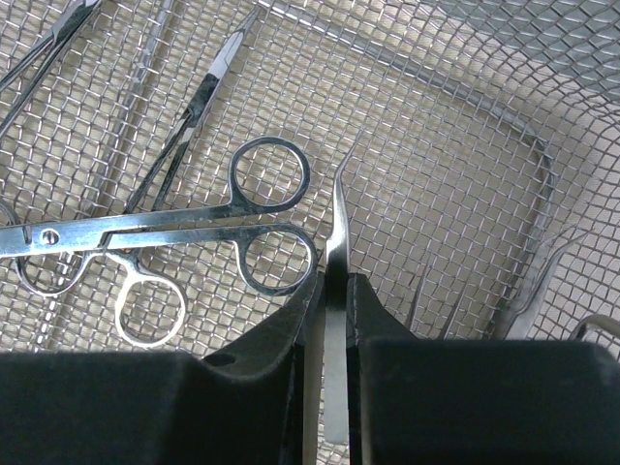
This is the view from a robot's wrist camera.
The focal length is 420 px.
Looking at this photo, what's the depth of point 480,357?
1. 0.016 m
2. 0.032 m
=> 2.
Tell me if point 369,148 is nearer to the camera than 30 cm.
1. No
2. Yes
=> 2.
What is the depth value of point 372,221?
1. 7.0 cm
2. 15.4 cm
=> 2.
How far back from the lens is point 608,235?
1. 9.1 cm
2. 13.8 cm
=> 2.
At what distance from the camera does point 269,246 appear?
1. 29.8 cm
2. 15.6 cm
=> 2.
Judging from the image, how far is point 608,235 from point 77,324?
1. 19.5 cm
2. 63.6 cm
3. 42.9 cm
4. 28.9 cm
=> 1.
